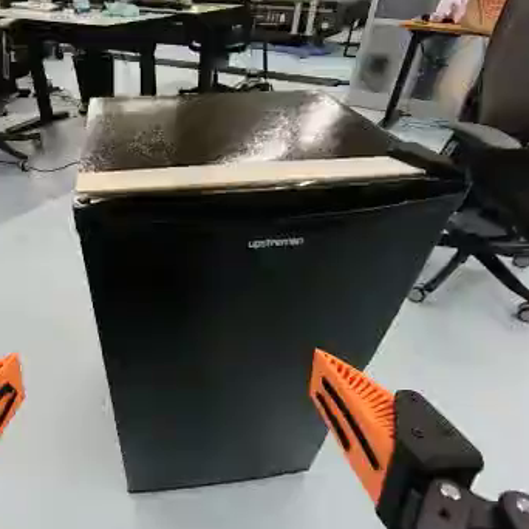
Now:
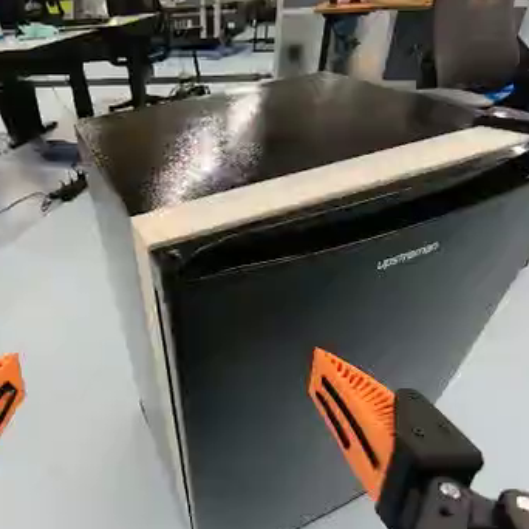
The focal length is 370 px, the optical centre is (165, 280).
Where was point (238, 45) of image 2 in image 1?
[330, 47]
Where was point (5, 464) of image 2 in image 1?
hidden
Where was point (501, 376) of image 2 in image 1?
[462, 412]
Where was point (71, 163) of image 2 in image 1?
hidden
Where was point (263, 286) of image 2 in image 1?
[154, 237]
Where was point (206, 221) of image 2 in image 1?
[125, 184]
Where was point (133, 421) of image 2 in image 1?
hidden
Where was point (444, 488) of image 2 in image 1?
on the gripper
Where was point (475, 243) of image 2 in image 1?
[349, 247]
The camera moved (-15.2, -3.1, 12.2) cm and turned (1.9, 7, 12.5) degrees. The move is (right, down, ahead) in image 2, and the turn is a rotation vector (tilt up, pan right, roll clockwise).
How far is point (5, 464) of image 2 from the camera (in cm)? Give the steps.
Same point in image 1: hidden, so can't triangulate
Depth by eye ≈ 95.4 cm
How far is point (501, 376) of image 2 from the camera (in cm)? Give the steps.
Same point in image 1: (462, 412)
Lens distortion: too large to triangulate
Depth by eye ≈ 100.5 cm
